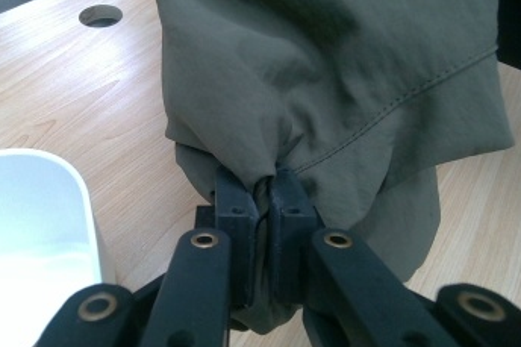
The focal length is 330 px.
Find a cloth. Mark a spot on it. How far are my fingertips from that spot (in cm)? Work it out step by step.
Where the fingertips would meet: pixel (246, 191), depth ≈ 11.4 cm
Cloth: pixel (332, 81), depth ≈ 11.3 cm
Ahead = object depth - fingertip depth = 11.3 - 11.4 = -0.1 cm
Right of the fingertips ≈ 3.0 cm
Down from the fingertips ≈ -3.8 cm
Total distance = √(ahead² + right² + down²) = √((-0.1)² + 3.0² + (-3.8)²) = 4.8 cm
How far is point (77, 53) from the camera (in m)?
0.341
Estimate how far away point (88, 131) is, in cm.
28.1
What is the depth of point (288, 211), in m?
0.082
